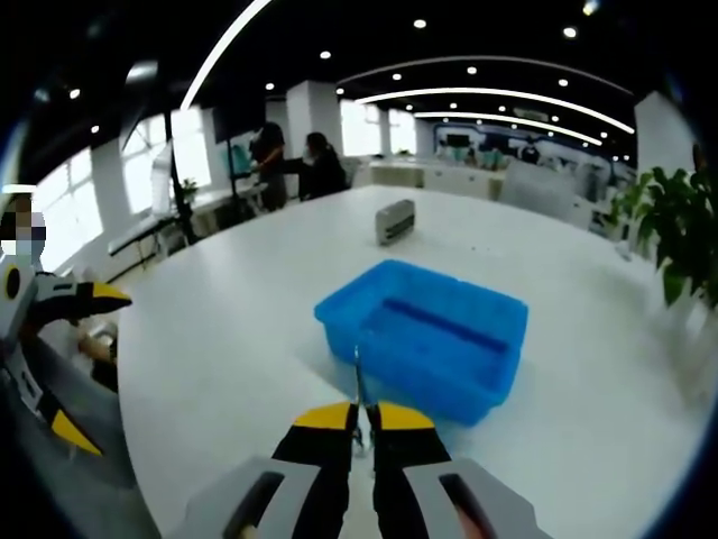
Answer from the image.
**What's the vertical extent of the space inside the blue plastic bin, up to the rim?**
approx. 50 millimetres

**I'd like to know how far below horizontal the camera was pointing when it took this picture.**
approx. 28°

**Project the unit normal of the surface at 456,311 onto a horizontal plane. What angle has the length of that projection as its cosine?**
approx. 7°

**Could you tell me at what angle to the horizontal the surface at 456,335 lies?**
approx. 7°

